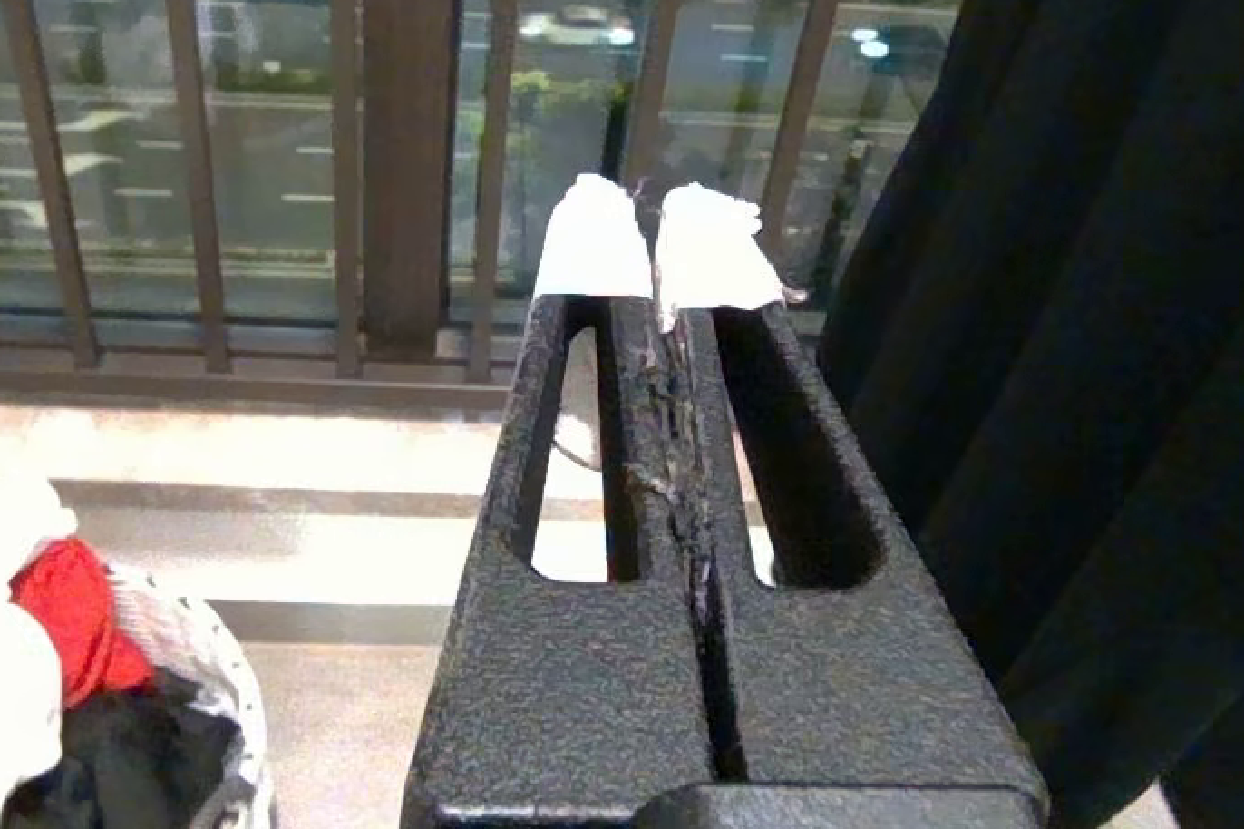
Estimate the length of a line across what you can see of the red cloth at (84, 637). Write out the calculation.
Real size ≈ 11.0 cm
Edges: (44, 552), (109, 690)
Size in pixels = √((109 - 44)² + (690 - 552)²) = 153 px
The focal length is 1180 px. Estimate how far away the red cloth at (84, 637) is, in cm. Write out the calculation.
Depth = focal length × real size / size in pixels = 1180 × 11.0 / 153 = 84.8 cm
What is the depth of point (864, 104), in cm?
103.3
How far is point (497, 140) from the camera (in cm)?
103.0
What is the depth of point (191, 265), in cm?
113.5
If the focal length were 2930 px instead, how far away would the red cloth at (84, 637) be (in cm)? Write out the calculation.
Depth = focal length × real size / size in pixels = 2930 × 11.0 / 153 = 210.7 cm
